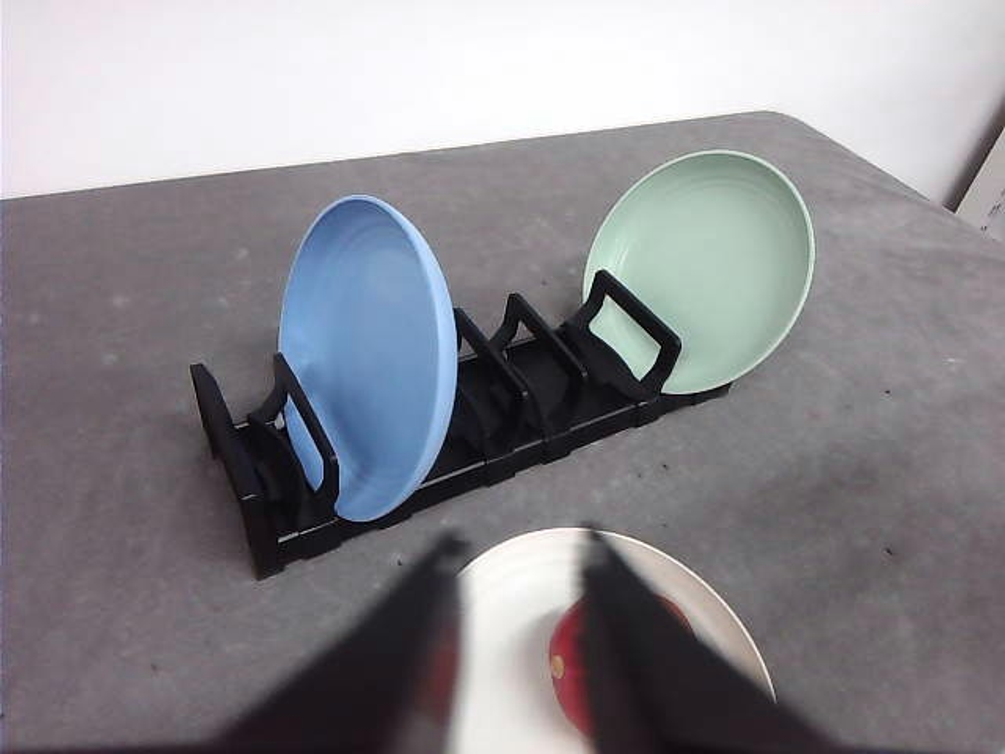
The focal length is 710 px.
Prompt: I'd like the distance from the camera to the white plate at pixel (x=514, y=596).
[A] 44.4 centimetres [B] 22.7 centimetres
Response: [A] 44.4 centimetres

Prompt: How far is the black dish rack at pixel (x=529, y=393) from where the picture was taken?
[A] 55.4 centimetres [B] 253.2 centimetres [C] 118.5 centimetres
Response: [A] 55.4 centimetres

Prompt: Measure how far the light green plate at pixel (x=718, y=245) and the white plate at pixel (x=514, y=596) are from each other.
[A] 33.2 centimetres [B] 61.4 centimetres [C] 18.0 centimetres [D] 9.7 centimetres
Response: [A] 33.2 centimetres

